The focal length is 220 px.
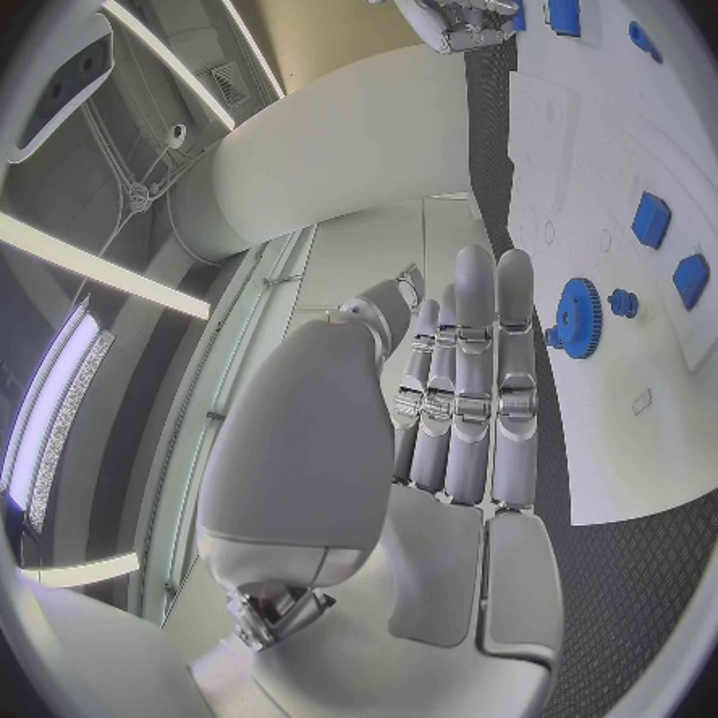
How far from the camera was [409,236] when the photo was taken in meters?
1.305

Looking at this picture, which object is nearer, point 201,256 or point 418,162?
point 418,162

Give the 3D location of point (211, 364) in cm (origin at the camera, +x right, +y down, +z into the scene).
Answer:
(-103.6, 3.3, 134.7)

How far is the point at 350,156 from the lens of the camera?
889mm

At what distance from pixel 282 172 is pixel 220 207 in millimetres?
604

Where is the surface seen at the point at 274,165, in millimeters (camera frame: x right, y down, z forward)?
(-484, -867, 1008)

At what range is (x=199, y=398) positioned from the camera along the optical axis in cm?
122.5

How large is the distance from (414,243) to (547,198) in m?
1.190

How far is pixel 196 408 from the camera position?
1.191 m

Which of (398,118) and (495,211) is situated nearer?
(495,211)

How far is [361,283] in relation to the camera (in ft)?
4.172

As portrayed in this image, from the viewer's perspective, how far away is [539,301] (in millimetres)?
227

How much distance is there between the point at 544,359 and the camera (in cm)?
22.5

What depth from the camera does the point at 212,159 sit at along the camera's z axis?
1.095 metres

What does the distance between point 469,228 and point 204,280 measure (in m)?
2.150

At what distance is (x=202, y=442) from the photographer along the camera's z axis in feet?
3.917

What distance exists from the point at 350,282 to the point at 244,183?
85.9 cm

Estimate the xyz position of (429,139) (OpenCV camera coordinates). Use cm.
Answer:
(29.4, -75.0, 73.3)

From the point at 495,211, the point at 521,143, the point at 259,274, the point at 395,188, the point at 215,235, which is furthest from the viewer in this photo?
the point at 259,274

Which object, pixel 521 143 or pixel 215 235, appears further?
pixel 215 235

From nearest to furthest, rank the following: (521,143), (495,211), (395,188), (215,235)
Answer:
1. (521,143)
2. (495,211)
3. (395,188)
4. (215,235)

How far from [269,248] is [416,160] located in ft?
5.898

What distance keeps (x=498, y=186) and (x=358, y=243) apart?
48.38 inches
